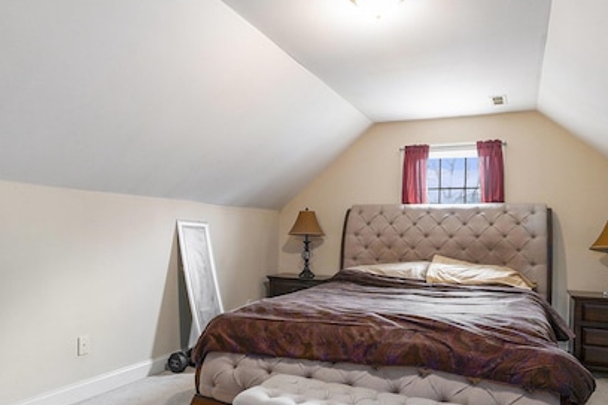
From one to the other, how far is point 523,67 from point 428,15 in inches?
45.9

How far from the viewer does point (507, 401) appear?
195 cm

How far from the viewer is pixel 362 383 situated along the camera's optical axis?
228 cm

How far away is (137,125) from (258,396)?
185cm

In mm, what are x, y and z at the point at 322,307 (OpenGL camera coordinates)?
(119, -659, -2813)

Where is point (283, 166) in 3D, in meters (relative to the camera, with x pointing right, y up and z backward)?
(-0.20, 0.36, -4.64)

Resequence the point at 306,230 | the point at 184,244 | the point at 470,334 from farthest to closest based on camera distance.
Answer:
the point at 306,230
the point at 184,244
the point at 470,334

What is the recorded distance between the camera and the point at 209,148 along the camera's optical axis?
3618mm

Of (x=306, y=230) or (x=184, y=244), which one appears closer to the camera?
(x=184, y=244)

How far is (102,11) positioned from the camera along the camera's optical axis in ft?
7.17

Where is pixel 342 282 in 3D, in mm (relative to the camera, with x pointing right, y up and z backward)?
(361, -752, -4226)

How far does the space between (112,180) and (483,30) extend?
2.63 m

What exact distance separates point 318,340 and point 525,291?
6.77 feet

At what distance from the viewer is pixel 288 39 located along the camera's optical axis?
300 centimetres

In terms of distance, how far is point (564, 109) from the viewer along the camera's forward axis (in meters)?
3.71

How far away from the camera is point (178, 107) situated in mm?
3042

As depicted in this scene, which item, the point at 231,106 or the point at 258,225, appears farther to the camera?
the point at 258,225

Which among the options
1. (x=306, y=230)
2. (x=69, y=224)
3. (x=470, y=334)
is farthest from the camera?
(x=306, y=230)

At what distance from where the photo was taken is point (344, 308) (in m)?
2.77

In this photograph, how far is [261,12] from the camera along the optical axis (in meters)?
2.64

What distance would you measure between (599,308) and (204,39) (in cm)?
356

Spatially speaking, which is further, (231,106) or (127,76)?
(231,106)

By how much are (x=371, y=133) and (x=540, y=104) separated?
67.9 inches
